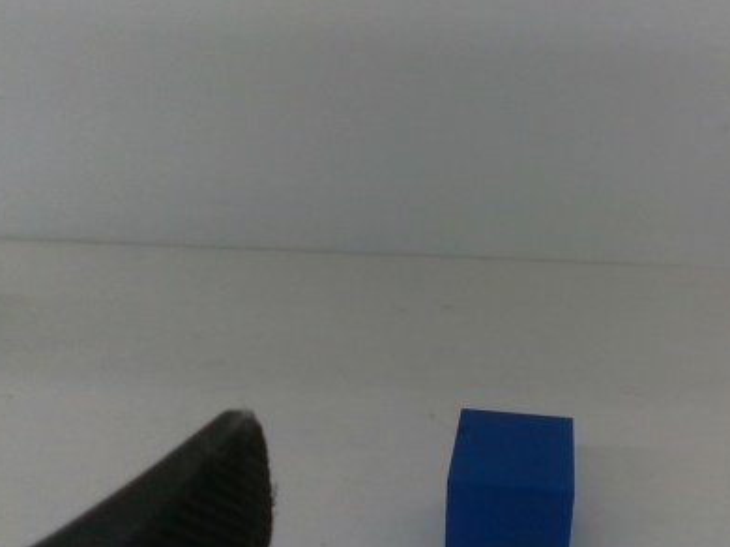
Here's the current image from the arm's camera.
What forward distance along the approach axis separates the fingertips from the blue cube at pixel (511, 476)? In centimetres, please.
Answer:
17.7 centimetres.
